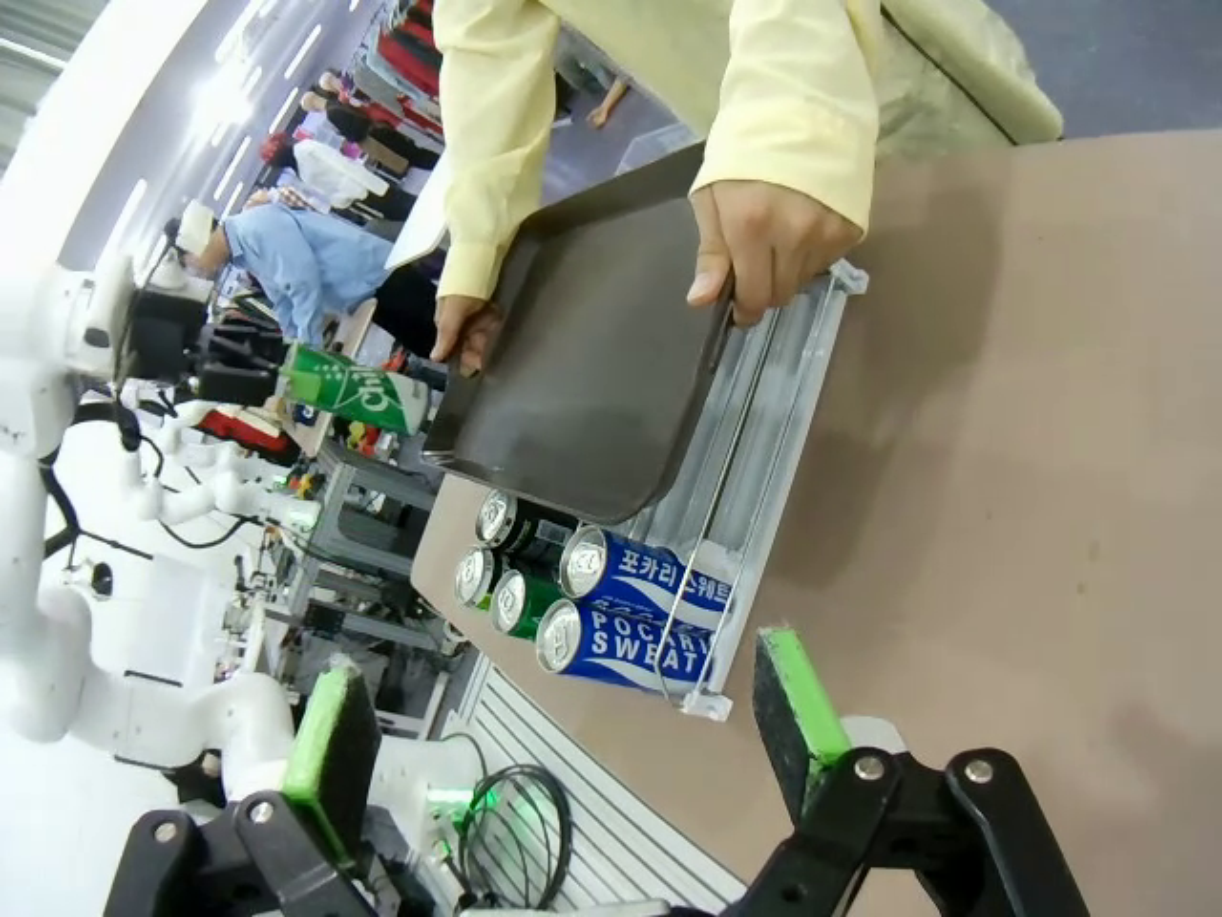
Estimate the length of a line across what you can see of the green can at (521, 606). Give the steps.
Actual span ≈ 5.1 cm
Edges: (508, 634), (537, 576)
Apparent span = √((537 - 508)² + (634 - 576)²) = 65 px
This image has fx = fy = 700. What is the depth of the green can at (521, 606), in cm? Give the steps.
Depth = focal length × actual span / apparent span = 700 × 5.1 / 65 = 54.9 cm
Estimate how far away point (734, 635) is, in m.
0.525
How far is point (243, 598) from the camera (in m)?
2.443
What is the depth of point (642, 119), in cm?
315.2
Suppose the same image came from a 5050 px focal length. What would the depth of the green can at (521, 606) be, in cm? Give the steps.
Depth = focal length × actual span / apparent span = 5050 × 5.1 / 65 = 396.2 cm
